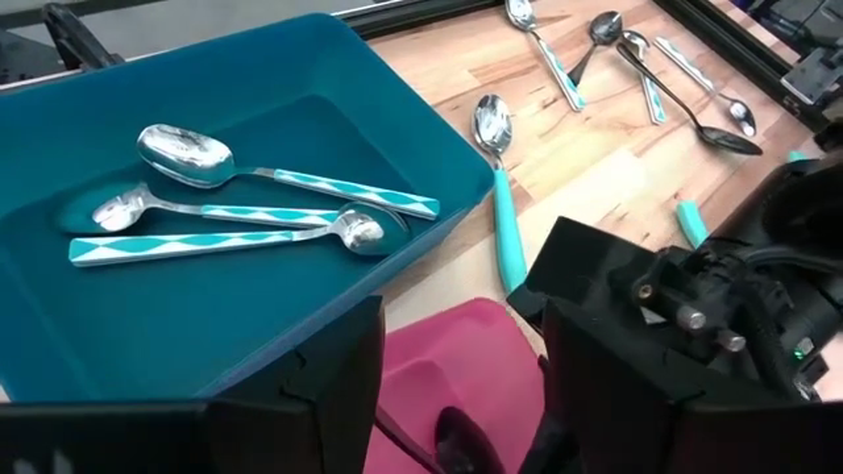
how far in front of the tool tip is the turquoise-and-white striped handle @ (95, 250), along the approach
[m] 0.128 m.
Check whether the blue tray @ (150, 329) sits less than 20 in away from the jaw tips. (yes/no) Yes.
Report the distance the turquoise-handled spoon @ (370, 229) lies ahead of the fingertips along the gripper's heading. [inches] 7.1 in.
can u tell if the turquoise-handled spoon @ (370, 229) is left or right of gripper Left.
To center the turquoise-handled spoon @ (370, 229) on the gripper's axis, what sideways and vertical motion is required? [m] 0.048 m to the left / 0.037 m down.
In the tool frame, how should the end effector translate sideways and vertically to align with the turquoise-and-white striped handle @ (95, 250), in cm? 19.9 cm to the left / 3.2 cm down.
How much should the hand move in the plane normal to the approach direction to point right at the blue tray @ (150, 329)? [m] 0.166 m to the left / 0.074 m down.
